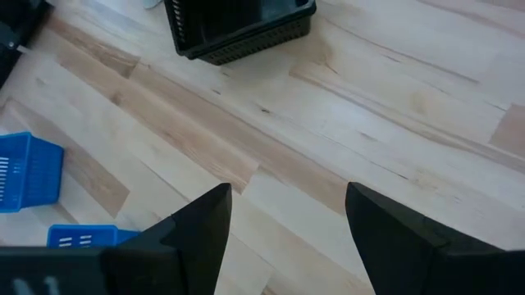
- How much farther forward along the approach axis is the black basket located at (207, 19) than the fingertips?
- 324 mm.
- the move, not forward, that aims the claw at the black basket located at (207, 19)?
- Left: 100 mm, up: 96 mm.
